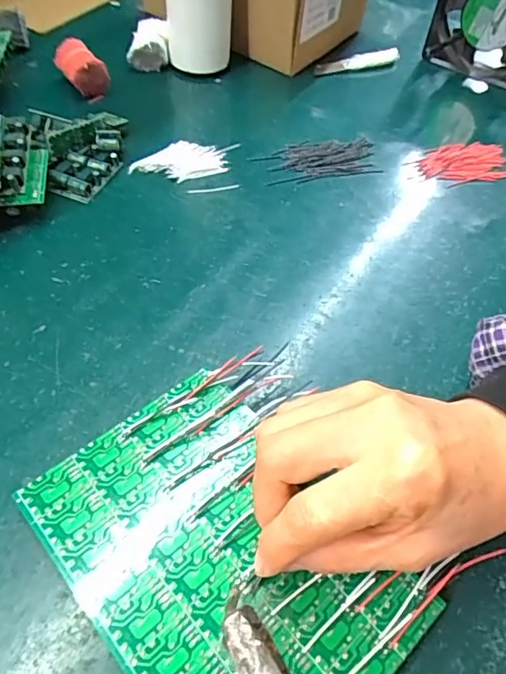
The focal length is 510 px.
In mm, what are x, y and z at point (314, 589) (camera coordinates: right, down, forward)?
(27, 113, 228)

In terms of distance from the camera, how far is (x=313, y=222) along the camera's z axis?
40.9 cm

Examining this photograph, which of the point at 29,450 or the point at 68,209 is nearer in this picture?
the point at 29,450

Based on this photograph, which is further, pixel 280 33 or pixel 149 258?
pixel 280 33

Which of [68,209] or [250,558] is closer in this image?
[250,558]

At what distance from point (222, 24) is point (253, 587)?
0.53 meters

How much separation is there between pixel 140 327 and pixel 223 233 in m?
0.11

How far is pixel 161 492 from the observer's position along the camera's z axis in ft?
0.82

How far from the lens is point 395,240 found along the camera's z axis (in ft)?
1.31

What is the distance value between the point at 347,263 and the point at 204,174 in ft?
0.49

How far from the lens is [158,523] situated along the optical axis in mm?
241

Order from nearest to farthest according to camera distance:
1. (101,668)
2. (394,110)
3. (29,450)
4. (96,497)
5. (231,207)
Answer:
(101,668)
(96,497)
(29,450)
(231,207)
(394,110)

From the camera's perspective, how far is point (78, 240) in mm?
375

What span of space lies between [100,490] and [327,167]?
0.33 m

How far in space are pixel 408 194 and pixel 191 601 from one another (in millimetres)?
356

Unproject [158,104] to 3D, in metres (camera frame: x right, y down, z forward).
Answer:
(-0.091, -0.225, 0.493)

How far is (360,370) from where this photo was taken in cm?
32.2

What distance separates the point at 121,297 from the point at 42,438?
108 millimetres

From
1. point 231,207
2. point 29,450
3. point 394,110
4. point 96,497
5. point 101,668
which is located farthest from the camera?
point 394,110

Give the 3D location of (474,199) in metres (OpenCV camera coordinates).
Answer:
(0.189, -0.118, 0.437)

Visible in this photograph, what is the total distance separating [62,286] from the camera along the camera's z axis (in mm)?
346

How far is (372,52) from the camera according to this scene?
57.1cm

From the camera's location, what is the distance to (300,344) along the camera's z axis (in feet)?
1.07
